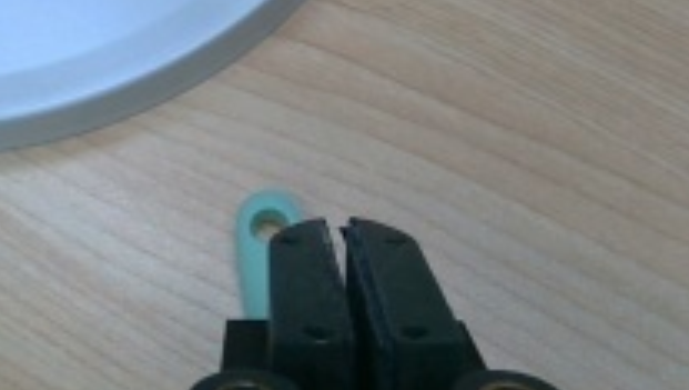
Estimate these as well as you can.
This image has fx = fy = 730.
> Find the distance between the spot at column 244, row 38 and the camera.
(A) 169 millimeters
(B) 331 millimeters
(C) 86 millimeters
(A)
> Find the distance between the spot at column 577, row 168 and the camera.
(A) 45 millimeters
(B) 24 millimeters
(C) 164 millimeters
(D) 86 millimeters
(C)
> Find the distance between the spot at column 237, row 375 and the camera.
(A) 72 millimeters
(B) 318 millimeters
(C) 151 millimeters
(A)
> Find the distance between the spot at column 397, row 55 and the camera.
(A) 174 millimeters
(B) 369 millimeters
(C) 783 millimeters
(A)
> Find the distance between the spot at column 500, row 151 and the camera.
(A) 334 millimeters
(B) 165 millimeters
(B)
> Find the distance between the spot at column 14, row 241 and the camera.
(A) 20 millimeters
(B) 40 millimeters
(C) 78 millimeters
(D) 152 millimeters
(D)
